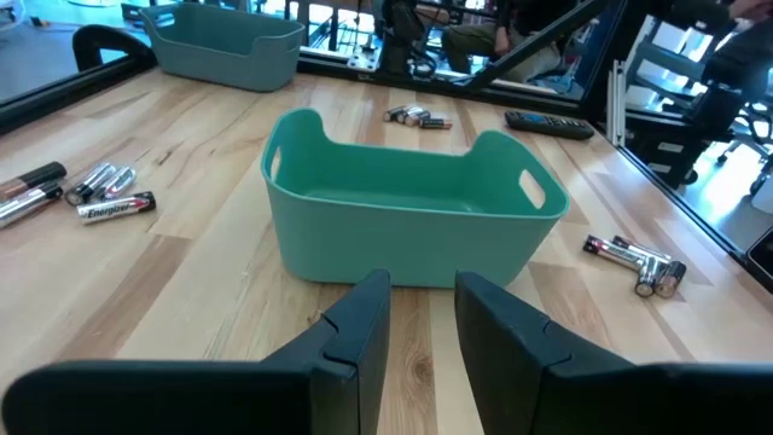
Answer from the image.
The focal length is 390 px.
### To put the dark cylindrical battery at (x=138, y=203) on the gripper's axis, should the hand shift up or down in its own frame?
down

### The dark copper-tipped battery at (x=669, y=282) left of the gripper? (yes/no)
no

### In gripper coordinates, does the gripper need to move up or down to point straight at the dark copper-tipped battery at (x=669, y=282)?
down

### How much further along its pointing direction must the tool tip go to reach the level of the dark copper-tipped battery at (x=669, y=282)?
18.8 centimetres

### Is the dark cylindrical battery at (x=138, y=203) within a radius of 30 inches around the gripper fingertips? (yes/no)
yes

